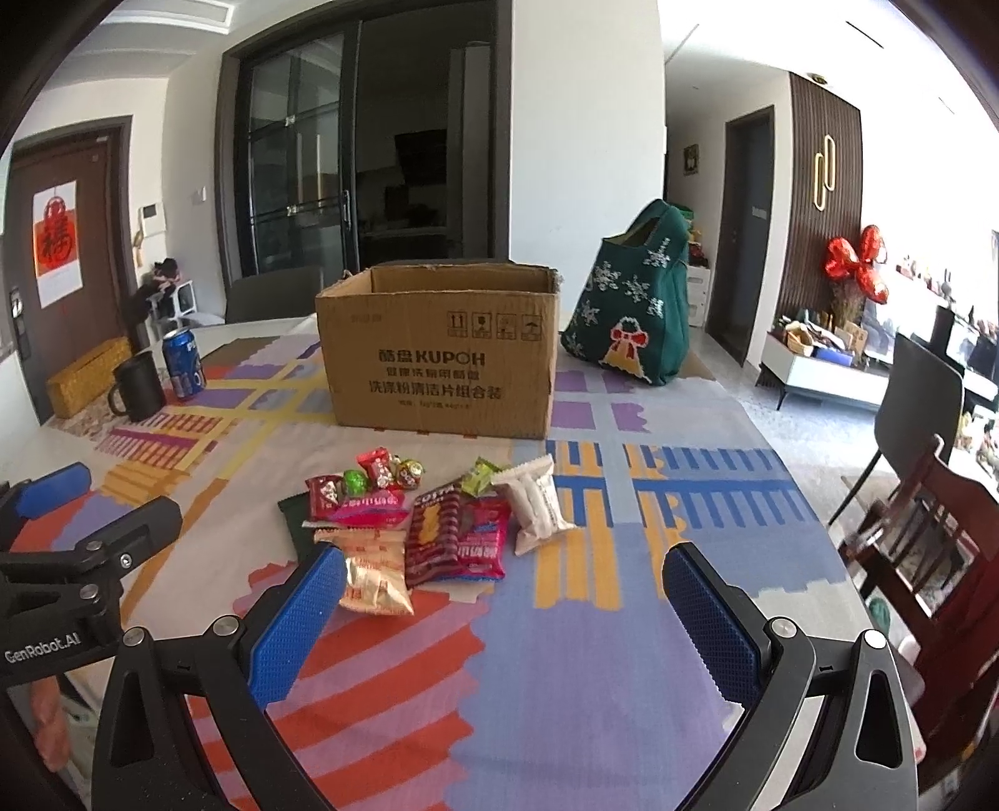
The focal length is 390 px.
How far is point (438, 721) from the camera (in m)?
0.162
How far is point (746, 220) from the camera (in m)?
2.650
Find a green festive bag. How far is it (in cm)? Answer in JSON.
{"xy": [637, 306], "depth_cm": 46.0}
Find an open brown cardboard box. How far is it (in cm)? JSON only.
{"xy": [441, 353], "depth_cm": 34.3}
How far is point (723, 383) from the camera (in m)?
2.287
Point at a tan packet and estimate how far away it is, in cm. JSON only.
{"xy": [375, 574], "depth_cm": 20.8}
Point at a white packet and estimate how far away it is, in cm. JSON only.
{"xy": [537, 503], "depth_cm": 26.7}
